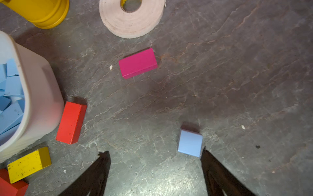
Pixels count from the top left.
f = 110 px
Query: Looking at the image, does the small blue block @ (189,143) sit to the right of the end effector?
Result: yes
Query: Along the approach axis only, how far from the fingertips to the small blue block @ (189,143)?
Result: 4.9 cm from the fingertips.
